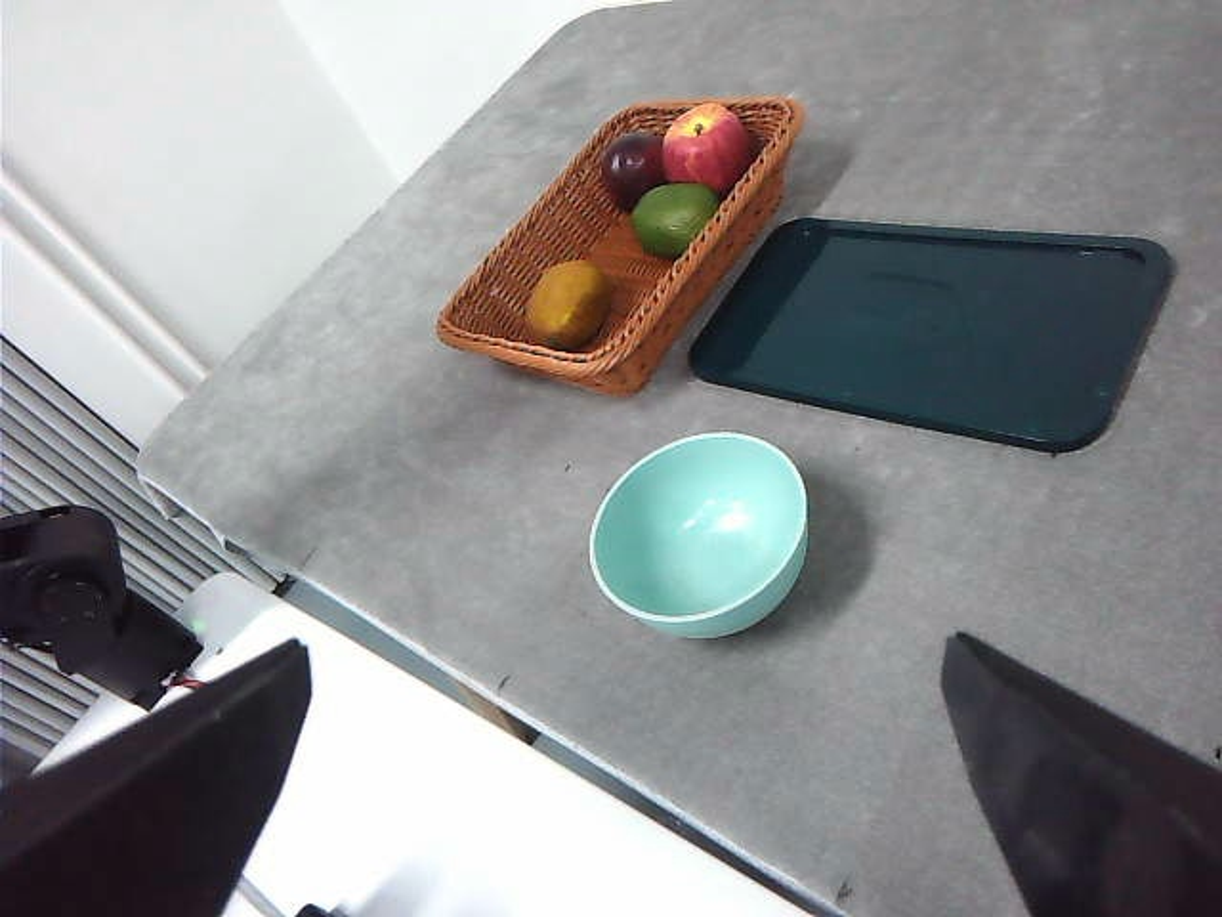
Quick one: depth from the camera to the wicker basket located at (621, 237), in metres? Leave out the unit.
0.731

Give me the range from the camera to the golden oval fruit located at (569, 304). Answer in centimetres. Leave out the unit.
62.2

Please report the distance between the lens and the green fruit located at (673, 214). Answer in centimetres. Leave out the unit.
63.9

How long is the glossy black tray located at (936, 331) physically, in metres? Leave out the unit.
0.272

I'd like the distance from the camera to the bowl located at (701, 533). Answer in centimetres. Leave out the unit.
50.6

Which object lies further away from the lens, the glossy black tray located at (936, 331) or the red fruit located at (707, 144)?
red fruit

